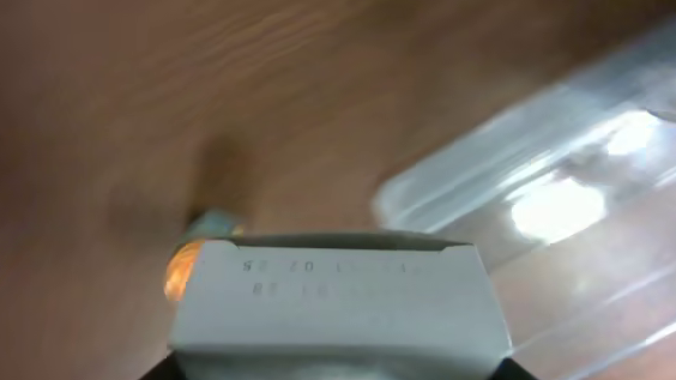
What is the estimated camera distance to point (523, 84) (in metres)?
0.265

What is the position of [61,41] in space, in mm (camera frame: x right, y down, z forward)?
(-166, -89, 233)

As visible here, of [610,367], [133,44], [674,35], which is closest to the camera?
[133,44]

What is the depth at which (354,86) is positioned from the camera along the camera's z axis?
255mm

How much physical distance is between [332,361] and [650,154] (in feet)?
1.098

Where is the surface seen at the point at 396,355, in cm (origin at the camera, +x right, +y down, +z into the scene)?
(0.9, 2.6, 6.1)

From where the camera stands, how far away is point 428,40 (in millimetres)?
251

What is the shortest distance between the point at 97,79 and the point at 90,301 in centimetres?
15.8

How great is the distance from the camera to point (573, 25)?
0.258m

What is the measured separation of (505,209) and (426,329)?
0.255 metres

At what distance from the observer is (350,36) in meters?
0.246

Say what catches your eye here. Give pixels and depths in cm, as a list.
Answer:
- box (339, 299): 6.6 cm

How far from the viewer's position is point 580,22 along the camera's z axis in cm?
25.7

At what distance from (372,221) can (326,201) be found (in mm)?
36

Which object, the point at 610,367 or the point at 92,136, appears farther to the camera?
the point at 610,367

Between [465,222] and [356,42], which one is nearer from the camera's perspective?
[356,42]

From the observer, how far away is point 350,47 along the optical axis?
0.248 meters

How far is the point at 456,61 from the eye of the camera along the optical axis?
257mm
